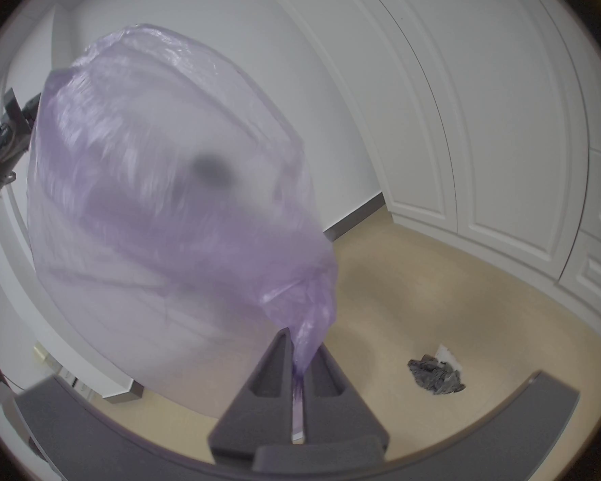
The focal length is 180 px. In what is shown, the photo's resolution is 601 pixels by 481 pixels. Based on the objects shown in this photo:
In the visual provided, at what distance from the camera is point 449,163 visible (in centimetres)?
41.3

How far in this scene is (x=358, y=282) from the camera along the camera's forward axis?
2.394 feet

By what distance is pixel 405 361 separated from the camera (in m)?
0.392

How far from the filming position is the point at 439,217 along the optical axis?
1.877 ft

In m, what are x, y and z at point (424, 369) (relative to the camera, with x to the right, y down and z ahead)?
(0.243, 0.250, 0.251)

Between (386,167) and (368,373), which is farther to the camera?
(386,167)

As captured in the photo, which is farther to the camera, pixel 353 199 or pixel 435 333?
pixel 353 199

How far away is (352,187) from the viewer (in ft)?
3.275

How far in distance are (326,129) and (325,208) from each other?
1.431ft

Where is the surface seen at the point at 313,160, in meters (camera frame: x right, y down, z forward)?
(0.069, -0.421, 0.877)

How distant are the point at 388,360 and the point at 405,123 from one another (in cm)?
73.7

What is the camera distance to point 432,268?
57.8cm

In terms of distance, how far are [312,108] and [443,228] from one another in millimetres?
837

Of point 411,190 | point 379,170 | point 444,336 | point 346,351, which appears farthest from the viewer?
point 379,170

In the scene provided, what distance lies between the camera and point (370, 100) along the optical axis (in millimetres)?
512

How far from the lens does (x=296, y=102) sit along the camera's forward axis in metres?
0.746

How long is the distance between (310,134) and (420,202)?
62.0 centimetres

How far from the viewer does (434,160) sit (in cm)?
45.5

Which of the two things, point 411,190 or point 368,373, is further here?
point 411,190

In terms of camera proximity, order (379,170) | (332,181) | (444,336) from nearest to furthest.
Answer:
(444,336) < (379,170) < (332,181)

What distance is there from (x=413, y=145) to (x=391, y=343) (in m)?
0.645

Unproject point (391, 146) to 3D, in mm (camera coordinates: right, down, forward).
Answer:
(354, -361, 588)

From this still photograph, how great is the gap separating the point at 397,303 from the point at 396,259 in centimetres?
22.6
